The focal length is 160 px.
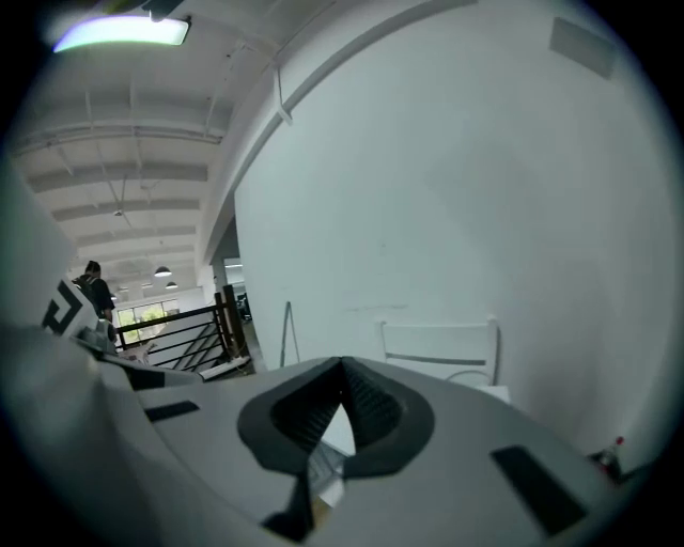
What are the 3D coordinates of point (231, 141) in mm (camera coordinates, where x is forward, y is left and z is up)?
(1337, 1312, 1579)

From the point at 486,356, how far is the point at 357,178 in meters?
0.67

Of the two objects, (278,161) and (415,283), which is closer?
(415,283)

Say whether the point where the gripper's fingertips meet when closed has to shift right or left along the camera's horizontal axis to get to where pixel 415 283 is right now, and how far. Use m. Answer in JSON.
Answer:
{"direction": "right", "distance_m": 0.216}

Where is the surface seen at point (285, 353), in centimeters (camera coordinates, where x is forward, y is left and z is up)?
(100.3, 39.0, -52.1)

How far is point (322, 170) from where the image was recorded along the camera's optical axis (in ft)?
2.02

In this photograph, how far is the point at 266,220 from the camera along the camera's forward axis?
947 mm

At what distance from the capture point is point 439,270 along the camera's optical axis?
40.2 centimetres

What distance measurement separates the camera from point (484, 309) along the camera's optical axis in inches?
13.11

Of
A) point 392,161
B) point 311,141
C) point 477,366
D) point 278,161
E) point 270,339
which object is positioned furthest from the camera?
point 270,339

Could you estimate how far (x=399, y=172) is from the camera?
1.408ft

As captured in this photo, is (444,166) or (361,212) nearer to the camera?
(444,166)

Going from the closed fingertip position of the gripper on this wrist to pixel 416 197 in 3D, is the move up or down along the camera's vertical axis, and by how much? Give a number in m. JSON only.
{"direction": "up", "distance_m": 0.279}

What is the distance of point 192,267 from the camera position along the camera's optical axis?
168.52 inches

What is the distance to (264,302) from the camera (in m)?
1.10

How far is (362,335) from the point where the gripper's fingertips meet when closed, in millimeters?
520

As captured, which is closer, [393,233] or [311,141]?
[393,233]

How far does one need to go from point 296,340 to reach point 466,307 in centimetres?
85.0

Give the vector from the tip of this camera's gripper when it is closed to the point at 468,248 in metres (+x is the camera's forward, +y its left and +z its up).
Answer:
(0.242, -0.324, 0.124)

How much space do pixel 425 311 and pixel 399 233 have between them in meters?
0.24

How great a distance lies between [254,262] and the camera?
112.2 centimetres

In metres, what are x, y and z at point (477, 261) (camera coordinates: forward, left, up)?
(0.338, -0.335, 0.038)

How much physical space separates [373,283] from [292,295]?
1.630ft

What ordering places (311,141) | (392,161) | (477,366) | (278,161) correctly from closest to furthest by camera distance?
(477,366) → (392,161) → (311,141) → (278,161)

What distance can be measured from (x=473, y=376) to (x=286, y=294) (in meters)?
0.89

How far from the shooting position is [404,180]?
42.4 centimetres

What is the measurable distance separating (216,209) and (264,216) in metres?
1.45
